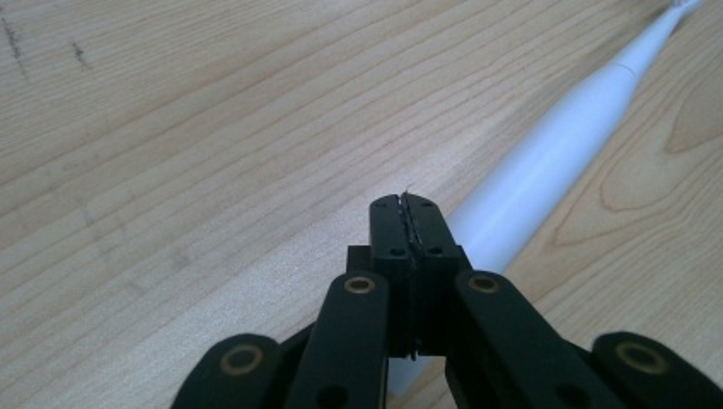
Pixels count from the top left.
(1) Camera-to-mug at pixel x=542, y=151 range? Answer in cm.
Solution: not found
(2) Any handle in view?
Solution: yes
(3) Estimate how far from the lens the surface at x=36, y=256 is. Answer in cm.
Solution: 12
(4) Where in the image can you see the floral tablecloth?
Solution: not in this picture
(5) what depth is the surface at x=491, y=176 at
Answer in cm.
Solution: 14
